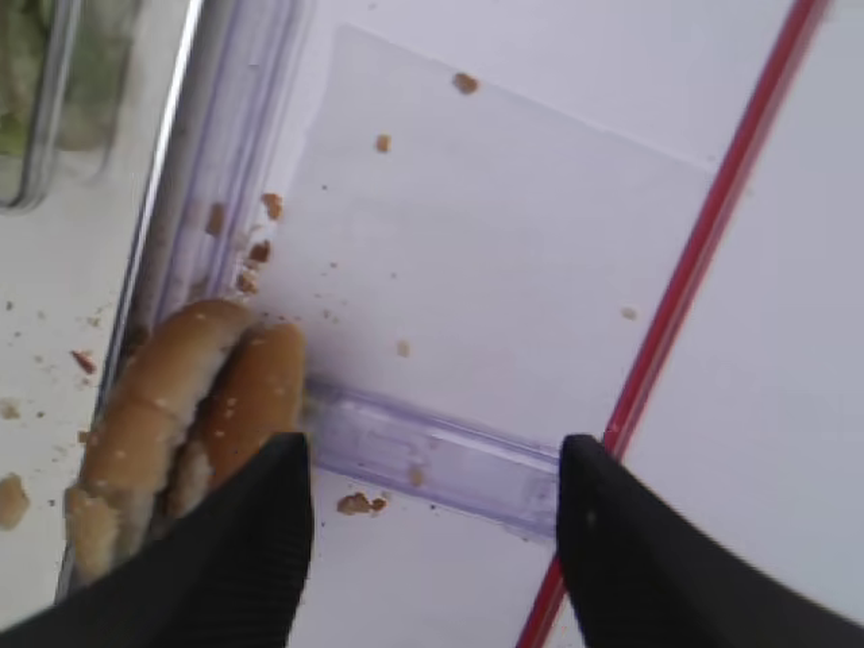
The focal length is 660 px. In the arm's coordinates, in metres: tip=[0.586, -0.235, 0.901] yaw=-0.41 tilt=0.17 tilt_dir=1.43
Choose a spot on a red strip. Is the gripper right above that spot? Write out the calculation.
Red strip: pixel (625, 425)
Where the gripper would land: (448, 317)
Gap right in the picture ≈ 0.069 m
Gap up in the picture ≈ -0.042 m
Picture right, in the arm's axes = (cos(yaw), sin(yaw)) = (cos(-0.41), sin(-0.41)) = (0.917, -0.399)
Picture up, in the arm's axes = (-sin(yaw), cos(yaw)) = (0.399, 0.917)
Move = gap right × picture right + gap up × picture up = 0.069 × (0.917, -0.399) + (-0.042) × (0.399, 0.917) = (0.047, -0.066) m
New position = tip + move = (0.586, -0.235) + (0.047, -0.066) = (0.633, -0.301) m
Length of the move = √(0.047² + (-0.066)²) = 0.081 m
Lined up (within 0.02 m)? 0.081 ≥ 0.02, so no
